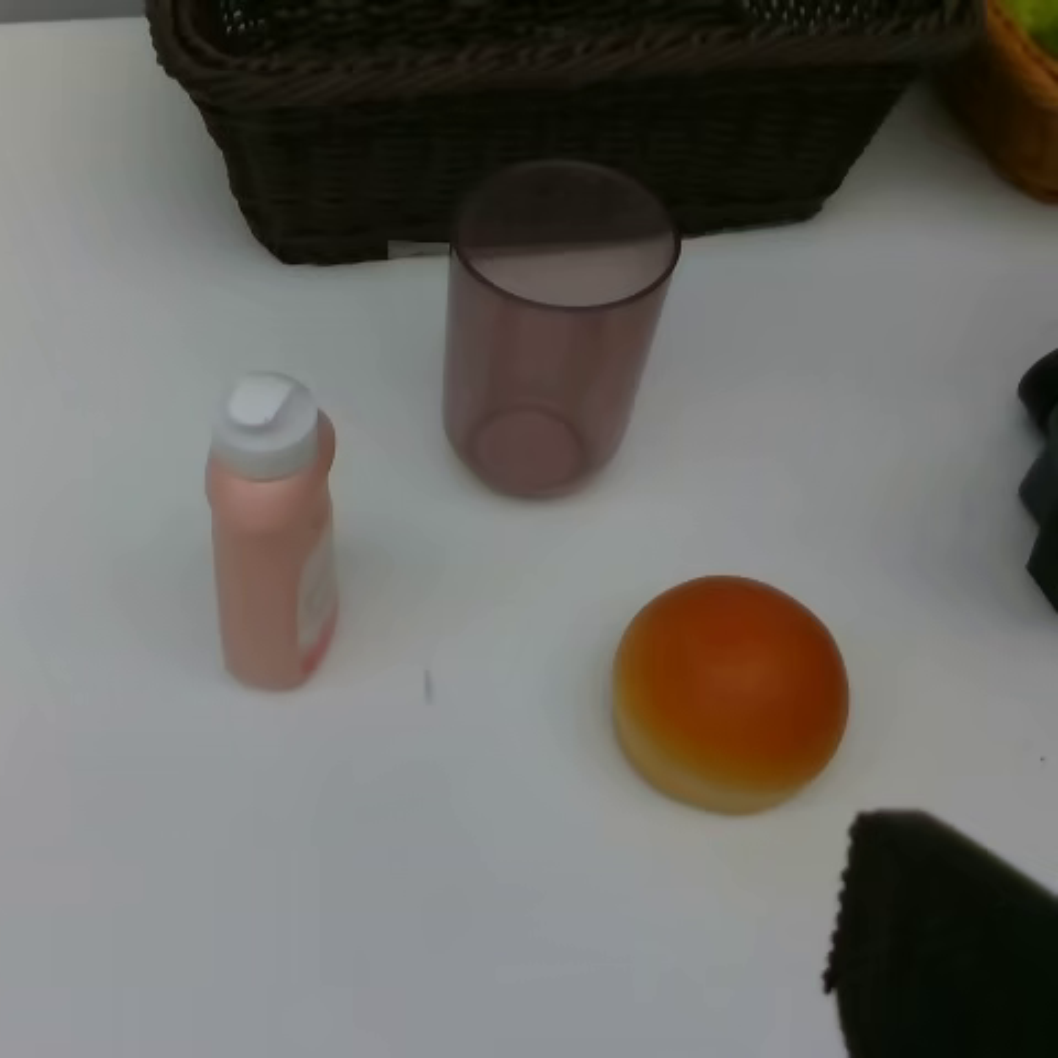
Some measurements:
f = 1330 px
Give your best guess for how wide the pink bottle is. (Unit: millimetres) Tell me briefly.
33 mm, roughly.
Please check if the cup's width goes beyond 100 mm.
no
Along its longest axis, how long is the cup? (Unit: millimetres) Tell me briefly.
Estimated 111 mm.
If I'm looking through this camera, how far away is the pink bottle? (Unit: millimetres) Tell me briefly.
331 mm, roughly.
